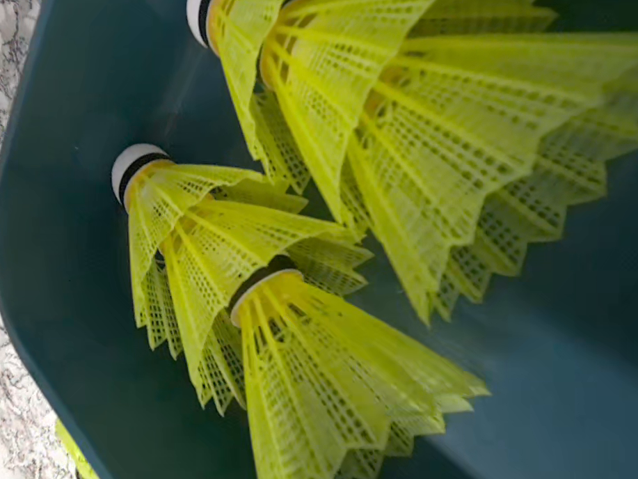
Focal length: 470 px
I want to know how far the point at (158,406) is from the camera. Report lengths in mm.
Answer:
154 mm or so.
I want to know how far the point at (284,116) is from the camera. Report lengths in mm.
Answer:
134 mm or so.
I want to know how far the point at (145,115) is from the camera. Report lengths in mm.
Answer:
177 mm or so.
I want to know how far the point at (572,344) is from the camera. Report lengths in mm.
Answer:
143 mm or so.
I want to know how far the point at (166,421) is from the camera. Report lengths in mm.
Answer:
151 mm or so.
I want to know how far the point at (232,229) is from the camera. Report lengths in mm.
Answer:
131 mm or so.
